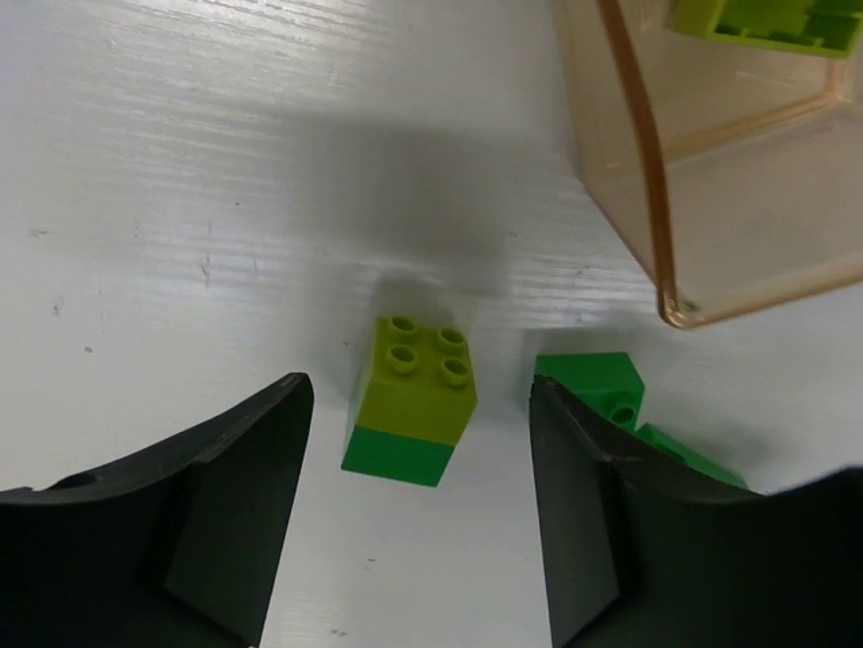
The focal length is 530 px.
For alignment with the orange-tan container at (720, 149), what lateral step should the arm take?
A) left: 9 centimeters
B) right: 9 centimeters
B
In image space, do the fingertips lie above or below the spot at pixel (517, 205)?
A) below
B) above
A
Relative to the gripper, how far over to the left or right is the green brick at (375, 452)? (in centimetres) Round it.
Left: 1 centimeter.
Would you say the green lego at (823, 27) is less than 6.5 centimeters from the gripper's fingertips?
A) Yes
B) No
B
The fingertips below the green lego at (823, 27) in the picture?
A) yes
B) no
A
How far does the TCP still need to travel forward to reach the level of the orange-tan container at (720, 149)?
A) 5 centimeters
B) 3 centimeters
A
